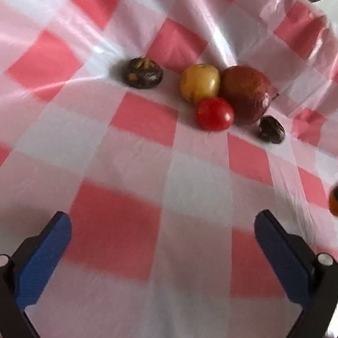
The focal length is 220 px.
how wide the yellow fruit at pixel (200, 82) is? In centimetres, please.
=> Approximately 4.3 centimetres.
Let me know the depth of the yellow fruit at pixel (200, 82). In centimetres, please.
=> Approximately 21.5 centimetres.
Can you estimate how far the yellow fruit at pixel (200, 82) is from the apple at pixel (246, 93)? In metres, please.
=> Approximately 0.048 metres.
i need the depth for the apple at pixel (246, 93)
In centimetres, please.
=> Approximately 20.8 centimetres.
